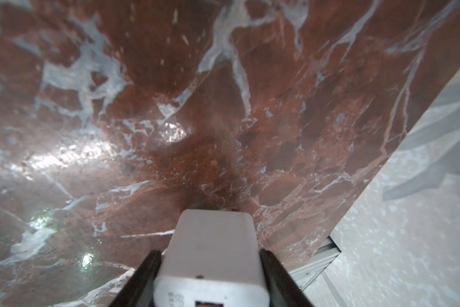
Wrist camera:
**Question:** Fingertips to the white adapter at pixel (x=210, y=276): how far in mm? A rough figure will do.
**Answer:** 24 mm.

